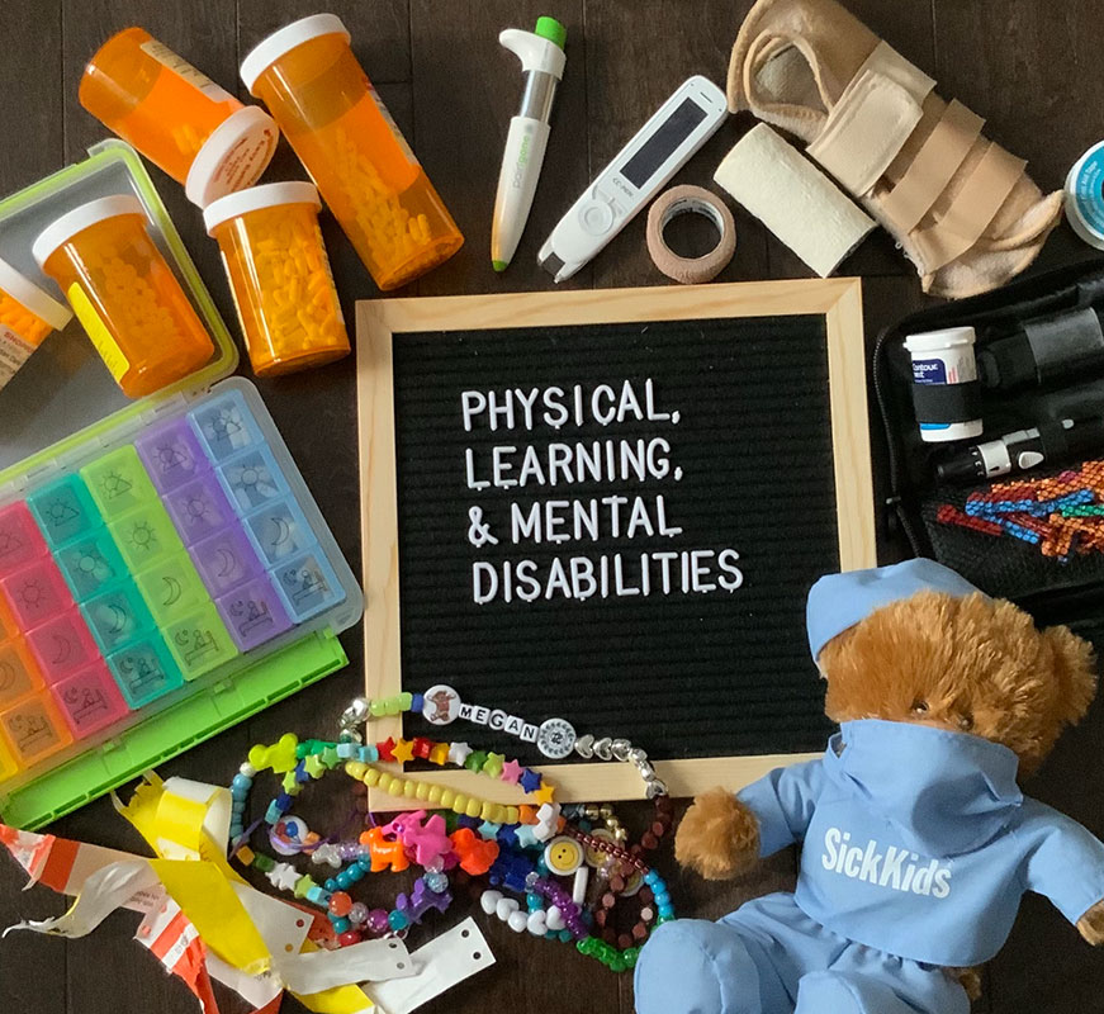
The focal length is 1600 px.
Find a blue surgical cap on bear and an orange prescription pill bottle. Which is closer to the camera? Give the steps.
Blue surgical cap on bear: at (872, 595), depth ≈ 69.8 cm
Orange prescription pill bottle: at (353, 148), depth ≈ 77.6 cm
Comparison: 69.8 < 77.6
Closer to the camera: blue surgical cap on bear
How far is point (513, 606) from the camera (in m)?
0.786
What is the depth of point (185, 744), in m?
0.777
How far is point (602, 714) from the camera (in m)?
0.782
